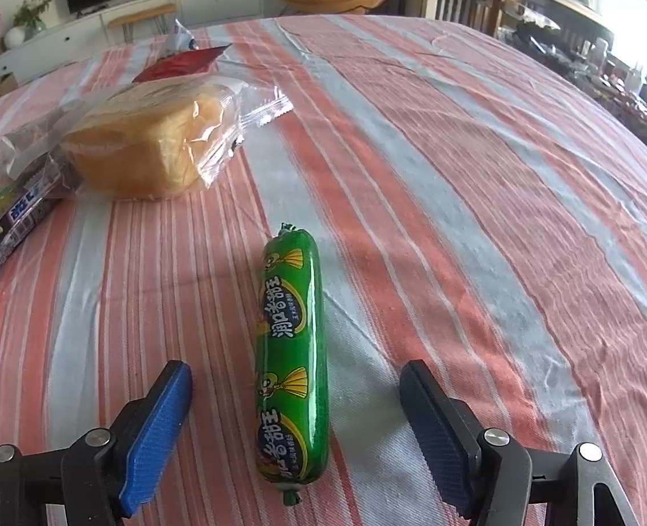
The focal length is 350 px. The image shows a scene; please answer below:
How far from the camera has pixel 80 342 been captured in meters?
0.12

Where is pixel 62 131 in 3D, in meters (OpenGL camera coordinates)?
(-0.150, 0.079, -0.155)

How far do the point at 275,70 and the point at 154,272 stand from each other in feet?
0.82

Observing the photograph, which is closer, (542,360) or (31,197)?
(542,360)

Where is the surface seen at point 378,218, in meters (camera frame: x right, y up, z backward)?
(0.028, 0.022, -0.175)

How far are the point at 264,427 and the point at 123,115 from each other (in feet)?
0.53

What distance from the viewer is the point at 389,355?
0.13 m

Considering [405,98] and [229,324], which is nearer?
[229,324]

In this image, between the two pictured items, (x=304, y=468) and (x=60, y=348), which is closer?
(x=304, y=468)

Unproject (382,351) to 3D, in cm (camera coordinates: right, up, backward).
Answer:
(2.3, -3.3, -12.9)

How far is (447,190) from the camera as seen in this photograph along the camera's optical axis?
19.3cm

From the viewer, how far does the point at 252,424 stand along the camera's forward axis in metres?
0.11

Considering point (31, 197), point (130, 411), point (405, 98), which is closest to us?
point (130, 411)

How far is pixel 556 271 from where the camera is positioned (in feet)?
0.53

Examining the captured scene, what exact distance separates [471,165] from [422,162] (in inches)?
1.40

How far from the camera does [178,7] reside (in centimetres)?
191.6

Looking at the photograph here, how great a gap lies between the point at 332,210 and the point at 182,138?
0.272 feet

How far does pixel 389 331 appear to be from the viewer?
0.443 feet

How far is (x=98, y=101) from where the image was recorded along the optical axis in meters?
0.17

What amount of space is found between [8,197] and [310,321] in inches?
8.50

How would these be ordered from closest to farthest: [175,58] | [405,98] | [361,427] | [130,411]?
[130,411]
[361,427]
[175,58]
[405,98]

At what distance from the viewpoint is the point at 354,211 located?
0.18 m

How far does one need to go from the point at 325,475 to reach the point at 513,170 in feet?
0.72
